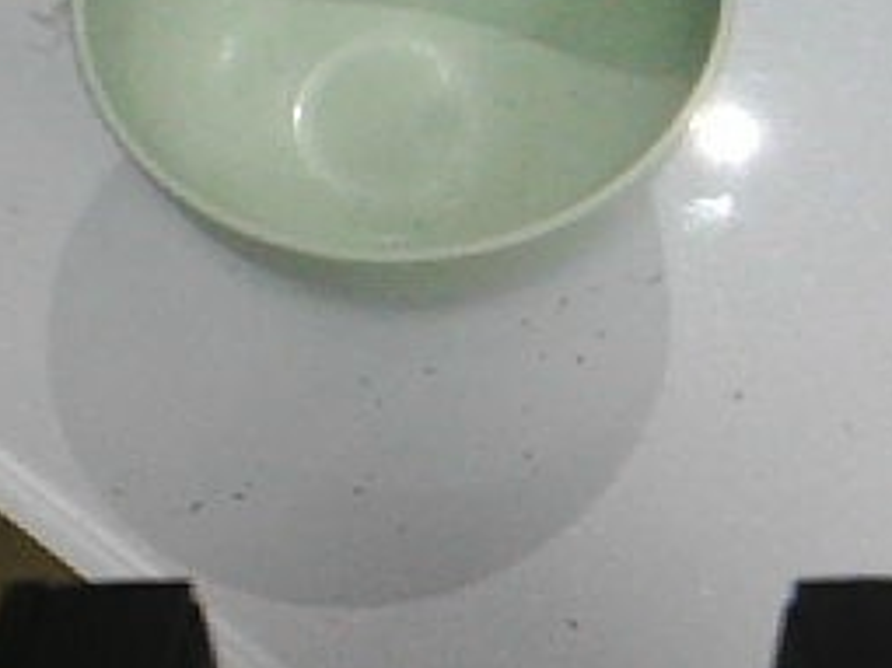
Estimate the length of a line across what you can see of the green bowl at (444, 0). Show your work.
Real size ≈ 12.8 cm
Endpoints: (75, 0), (725, 0)
Size in pixels = 725 - 75 = 650 px
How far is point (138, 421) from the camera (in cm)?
36.7
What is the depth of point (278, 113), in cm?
38.8
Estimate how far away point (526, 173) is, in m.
0.382
